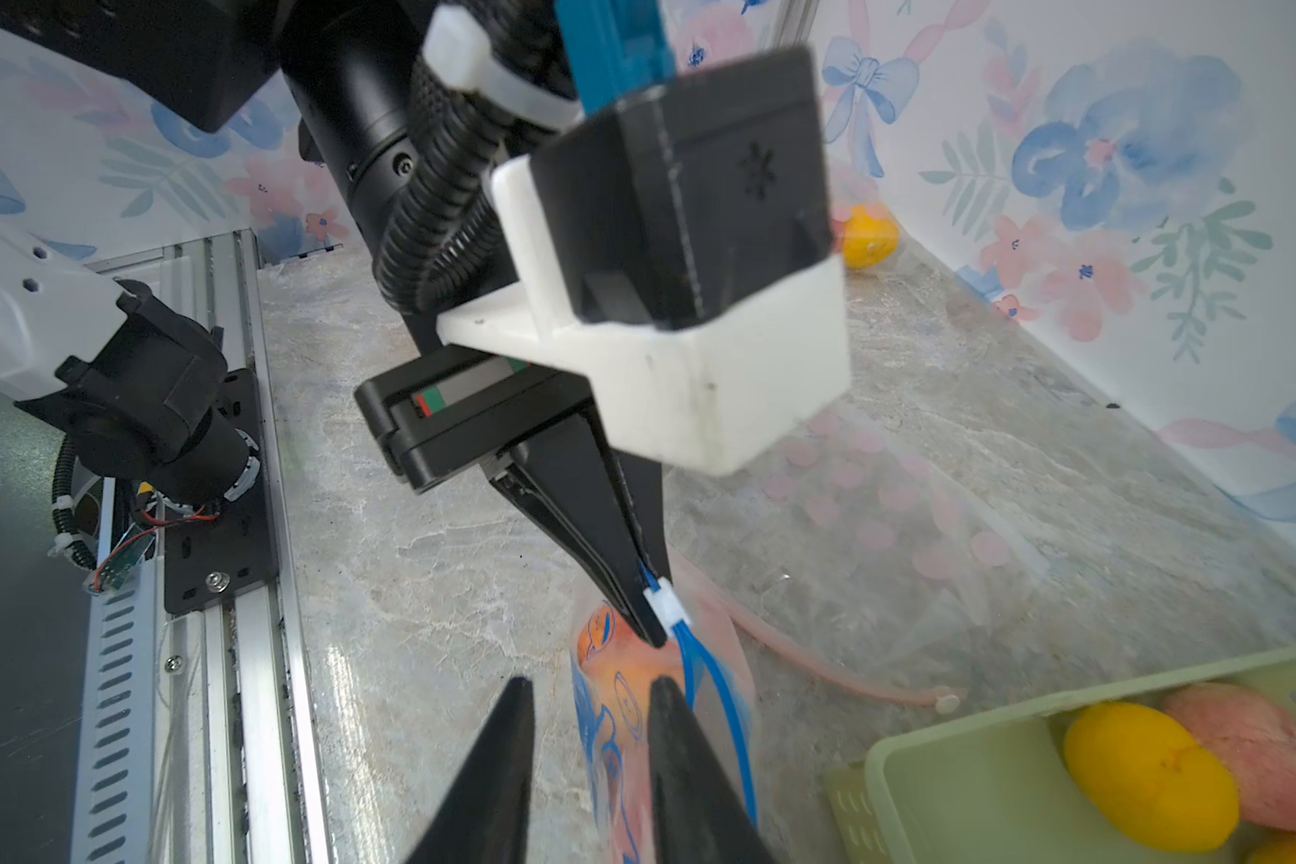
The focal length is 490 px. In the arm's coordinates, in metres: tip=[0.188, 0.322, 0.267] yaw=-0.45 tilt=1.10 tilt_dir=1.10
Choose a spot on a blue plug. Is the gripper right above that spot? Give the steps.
Blue plug: pixel (616, 38)
Where the gripper would land: (576, 783)
Gap right in the picture ≈ -0.003 m
Gap up in the picture ≈ 0.052 m
Picture right, in the arm's axes = (cos(yaw), sin(yaw)) = (cos(-0.45), sin(-0.45)) = (0.900, -0.435)
Picture up, in the arm's axes = (-sin(yaw), cos(yaw)) = (0.435, 0.900)
Move = gap right · picture right + gap up · picture up = -0.003 · (0.900, -0.435) + 0.052 · (0.435, 0.900) = (0.020, 0.048) m
New position = tip + move = (0.188, 0.322) + (0.020, 0.048) = (0.208, 0.370) m
Distance to move = √(0.020² + 0.048²) = 0.052 m
Lined up (within 0.02 m)? 0.052 ≥ 0.02, so no
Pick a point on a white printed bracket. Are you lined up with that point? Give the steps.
White printed bracket: pixel (692, 387)
Where the gripper would land: (576, 783)
Gap right in the picture ≈ 0.008 m
Gap up in the picture ≈ 0.023 m
Picture right, in the arm's axes = (cos(yaw), sin(yaw)) = (cos(-0.45), sin(-0.45)) = (0.900, -0.435)
Picture up, in the arm's axes = (-sin(yaw), cos(yaw)) = (0.435, 0.900)
Move = gap right · picture right + gap up · picture up = 0.008 · (0.900, -0.435) + 0.023 · (0.435, 0.900) = (0.017, 0.017) m
New position = tip + move = (0.188, 0.322) + (0.017, 0.017) = (0.205, 0.339) m
Distance to move = √(0.017² + 0.017²) = 0.024 m
Lined up (within 0.02 m)? 0.024 ≥ 0.02, so no
